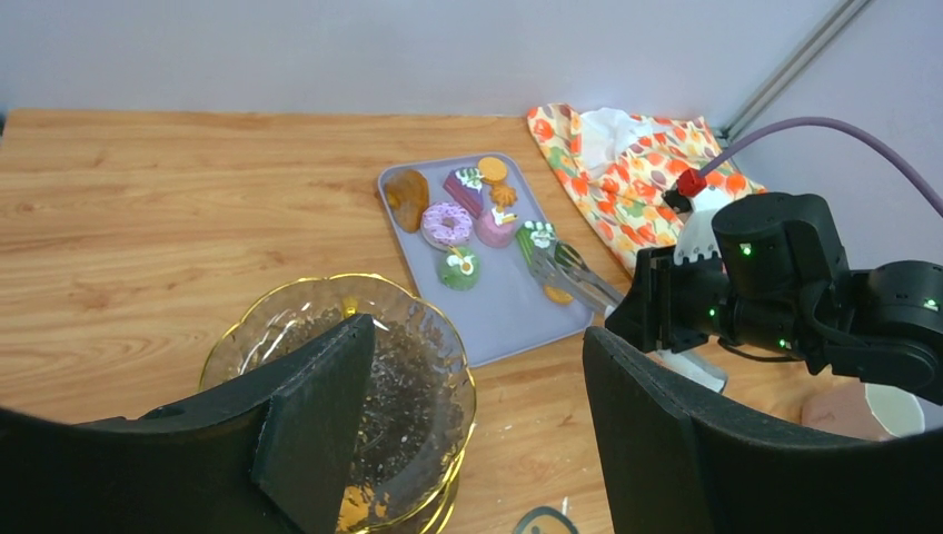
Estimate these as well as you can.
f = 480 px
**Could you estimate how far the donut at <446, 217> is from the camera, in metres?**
About 0.635 metres from the camera.

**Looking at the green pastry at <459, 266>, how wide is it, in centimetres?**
That'd be about 5.4 centimetres.

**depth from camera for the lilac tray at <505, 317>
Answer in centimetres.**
61.7 centimetres from the camera.

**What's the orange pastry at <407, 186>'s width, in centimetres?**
5.5 centimetres or so.

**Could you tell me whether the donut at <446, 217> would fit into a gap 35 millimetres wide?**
no

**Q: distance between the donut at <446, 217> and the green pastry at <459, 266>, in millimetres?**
78 millimetres

